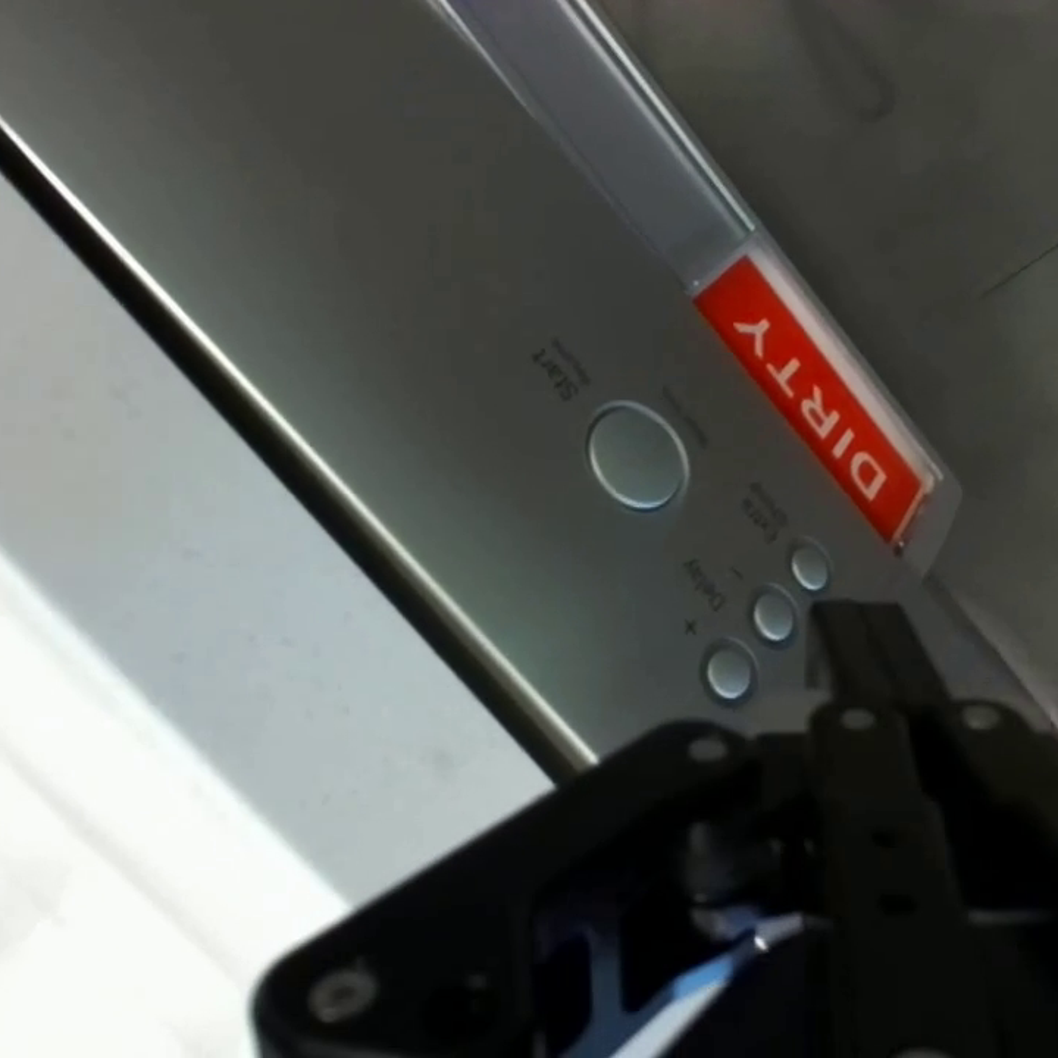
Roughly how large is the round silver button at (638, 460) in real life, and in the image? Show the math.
Physical span ≈ 2.2 cm
Edge pixels: (595, 417), (677, 499)
Span in pixels = √((677 - 595)² + (499 - 417)²) = 116 px
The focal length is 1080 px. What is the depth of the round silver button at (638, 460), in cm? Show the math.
Depth = focal length × physical span / span in pixels = 1080 × 2.2 / 116 = 20.5 cm
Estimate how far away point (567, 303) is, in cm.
20.9
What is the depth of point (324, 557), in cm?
16.5
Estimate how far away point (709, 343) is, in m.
0.230
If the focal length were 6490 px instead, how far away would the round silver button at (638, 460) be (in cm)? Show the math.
Depth = focal length × physical span / span in pixels = 6490 × 2.2 / 116 = 123.1 cm
